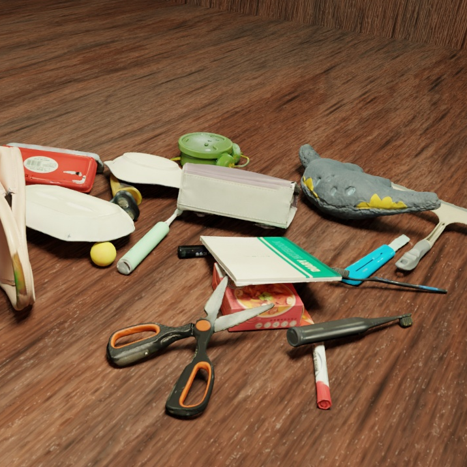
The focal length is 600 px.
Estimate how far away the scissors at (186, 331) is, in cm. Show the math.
Opposite edges: (264, 304), (188, 418)
Physical span across the view ≈ 17.3 cm
Apparent span = √((264 - 188)² + (418 - 304)²) = 137 px
Depth = focal length × physical span / apparent span = 600 × 17.3 / 137 = 75.8 cm
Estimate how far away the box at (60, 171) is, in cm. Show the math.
Opposite edges: (6, 145), (99, 159)
Physical span across the view ≈ 19.0 cm
Apparent span = √((99 - 6)² + (159 - 145)²) = 94 px
Depth = focal length × physical span / apparent span = 600 × 19.0 / 94 = 121.3 cm
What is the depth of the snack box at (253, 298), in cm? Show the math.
Opposite edges: (220, 309), (306, 310)
Physical span across the view ≈ 12.4 cm
Apparent span = √((306 - 220)² + (310 - 309)²) = 86 px
Depth = focal length × physical span / apparent span = 600 × 12.4 / 86 = 86.5 cm
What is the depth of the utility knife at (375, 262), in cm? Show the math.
Opposite edges: (343, 282), (405, 235)
Physical span across the view ≈ 12.8 cm
Apparent span = √((405 - 343)² + (282 - 235)²) = 78 px
Depth = focal length × physical span / apparent span = 600 × 12.8 / 78 = 98.5 cm
